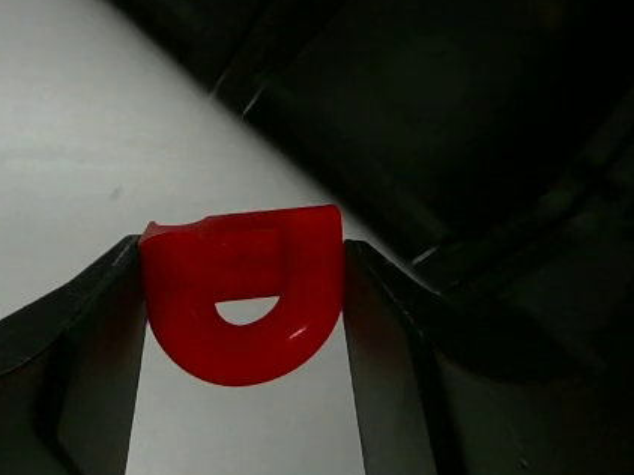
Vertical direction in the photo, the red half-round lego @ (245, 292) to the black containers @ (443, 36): up.
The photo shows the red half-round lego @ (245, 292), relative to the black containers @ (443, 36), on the left.
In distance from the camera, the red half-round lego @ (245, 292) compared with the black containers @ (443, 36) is closer.
